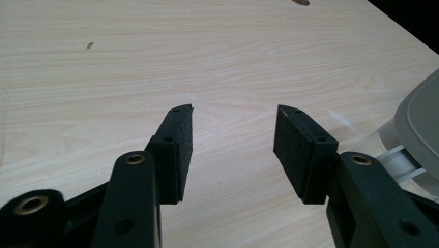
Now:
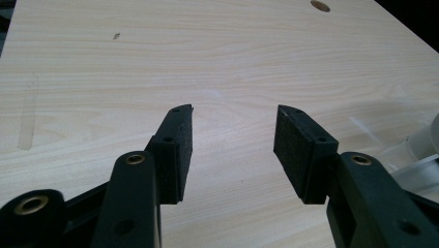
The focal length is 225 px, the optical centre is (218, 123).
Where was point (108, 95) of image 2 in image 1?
[81, 107]
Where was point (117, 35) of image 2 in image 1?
[90, 45]
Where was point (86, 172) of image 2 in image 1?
[60, 186]
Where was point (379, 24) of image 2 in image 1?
[359, 14]
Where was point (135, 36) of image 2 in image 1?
[108, 44]
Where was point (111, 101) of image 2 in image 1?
[85, 113]
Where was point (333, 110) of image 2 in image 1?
[313, 104]
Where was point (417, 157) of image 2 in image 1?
[386, 148]
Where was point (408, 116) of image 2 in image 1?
[388, 105]
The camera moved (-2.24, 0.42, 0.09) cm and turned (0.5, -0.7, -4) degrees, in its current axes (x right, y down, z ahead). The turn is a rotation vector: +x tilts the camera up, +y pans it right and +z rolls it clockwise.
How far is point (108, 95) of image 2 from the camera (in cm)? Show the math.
Match in image 1: (81, 107)
Lens distortion: small
With the camera's turn undone = (81, 107) rotated by (-0.5, 0.7, 4) degrees = (86, 100)
Disparity in x = 86 - 108 = -22 px
Pixels from centre = 86 - 218 = -132 px
Depth = (focal length × move right - pixels from centre × move ahead) / disparity = (225 × (-2.24) - (-132) × 0.09) / (-22) = (-504 - (-11.88)) / (-22) = -492.12 / (-22) = 22.4 cm
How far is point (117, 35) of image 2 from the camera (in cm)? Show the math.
Match in image 1: (90, 45)
Lens distortion: small
With the camera's turn undone = (90, 45) rotated by (-0.5, 0.7, 4) degrees = (100, 39)
Disparity in x = 100 - 117 = -17 px
Pixels from centre = 100 - 218 = -118 px
Depth = (focal length × move right - pixels from centre × move ahead) / disparity = (225 × (-2.24) - (-118) × 0.09) / (-17) = (-504 - (-10.62)) / (-17) = -493.38 / (-17) = 29.0 cm
